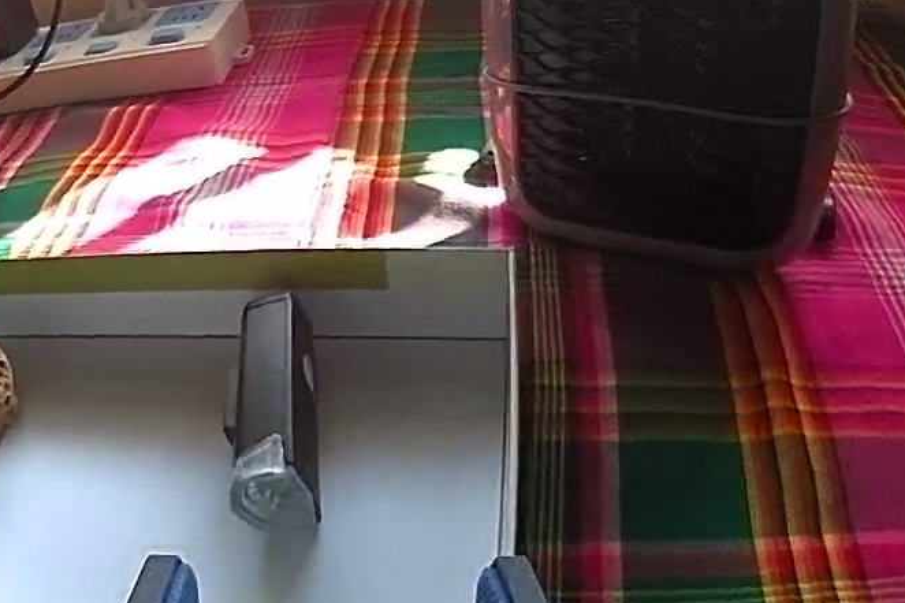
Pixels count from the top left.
**If the small heater at (671, 52) and the white power strip at (60, 66) were slid sideways until both sat on one line of sight from the camera, which would block the view of the other, the white power strip at (60, 66) or the small heater at (671, 52)?**
the small heater

**If the dark bike light at (275, 430) and the white power strip at (60, 66) exchange spots in this image, where does the dark bike light at (275, 430) sit relative to the white power strip at (60, 66), right or left?**
left

**Which way would a fan aimed from the white power strip at (60, 66) at the small heater at (671, 52) push the air, left or right as seen by the camera?**
right

**If the arm drove the camera straight at either of the small heater at (671, 52) or the white power strip at (60, 66) at the same speed, which would leave more time to stop before impact?**
the white power strip

**Which half of the photo should I crop off to keep the small heater at (671, 52), right or left?**
left

**After applying np.flipud to the image, which would appear lower, the dark bike light at (275, 430) or the white power strip at (60, 66)?**
the white power strip

